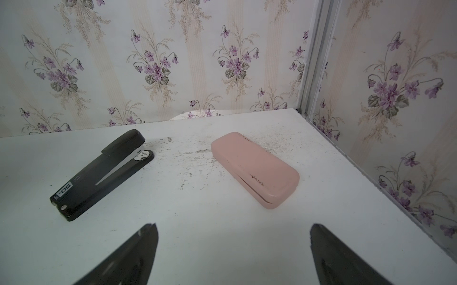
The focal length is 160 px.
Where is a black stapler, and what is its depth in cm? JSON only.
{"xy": [124, 156], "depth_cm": 27.6}
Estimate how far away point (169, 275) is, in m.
0.17
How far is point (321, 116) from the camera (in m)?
0.47
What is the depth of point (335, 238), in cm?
8.1
